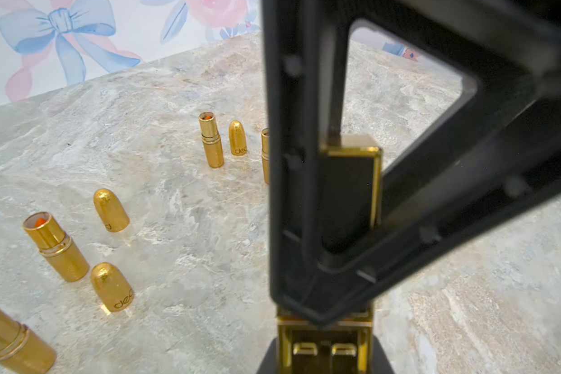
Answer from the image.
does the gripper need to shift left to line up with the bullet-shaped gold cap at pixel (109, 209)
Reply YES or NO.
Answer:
YES
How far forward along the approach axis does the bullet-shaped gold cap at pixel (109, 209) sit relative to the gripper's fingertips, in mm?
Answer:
165 millimetres
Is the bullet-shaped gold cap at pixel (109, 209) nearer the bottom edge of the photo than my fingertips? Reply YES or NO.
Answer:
NO
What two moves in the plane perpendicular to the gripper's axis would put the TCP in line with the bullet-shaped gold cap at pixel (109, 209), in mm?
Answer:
191 millimetres to the left, 60 millimetres down
